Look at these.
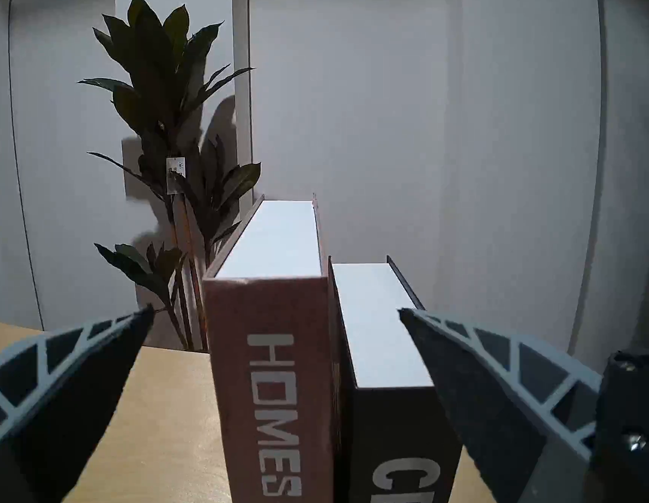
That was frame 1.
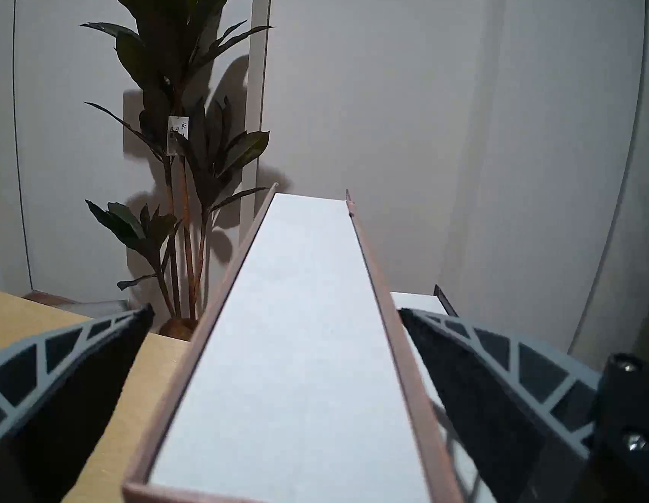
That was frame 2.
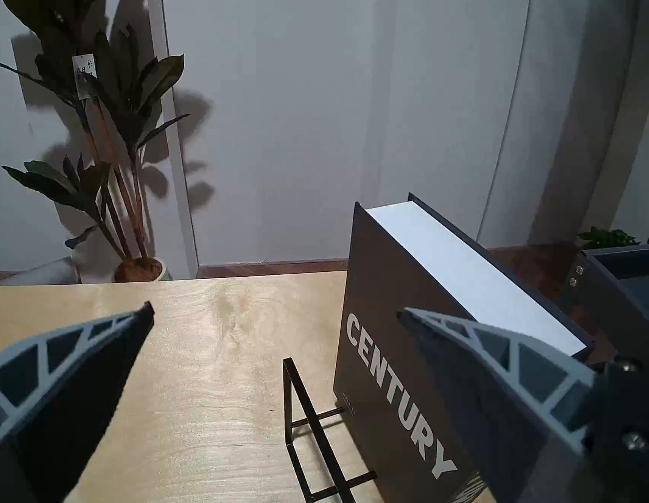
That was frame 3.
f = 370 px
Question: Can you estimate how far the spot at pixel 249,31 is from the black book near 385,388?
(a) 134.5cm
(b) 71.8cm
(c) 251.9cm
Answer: a

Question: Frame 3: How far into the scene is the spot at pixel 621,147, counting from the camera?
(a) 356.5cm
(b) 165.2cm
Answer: b

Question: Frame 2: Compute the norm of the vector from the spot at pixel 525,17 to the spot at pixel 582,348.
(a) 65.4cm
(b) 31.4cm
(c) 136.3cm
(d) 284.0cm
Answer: c

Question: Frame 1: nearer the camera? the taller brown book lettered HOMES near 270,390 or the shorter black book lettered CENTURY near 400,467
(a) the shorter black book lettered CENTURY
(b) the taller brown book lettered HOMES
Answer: b

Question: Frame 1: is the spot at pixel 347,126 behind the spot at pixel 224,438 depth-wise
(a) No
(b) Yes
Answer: b

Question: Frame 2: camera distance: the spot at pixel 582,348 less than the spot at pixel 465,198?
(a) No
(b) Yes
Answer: a

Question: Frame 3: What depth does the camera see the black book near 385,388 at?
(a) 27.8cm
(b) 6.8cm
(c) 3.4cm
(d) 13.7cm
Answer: a

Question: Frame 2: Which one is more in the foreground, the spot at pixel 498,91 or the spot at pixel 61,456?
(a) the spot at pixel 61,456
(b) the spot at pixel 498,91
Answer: a

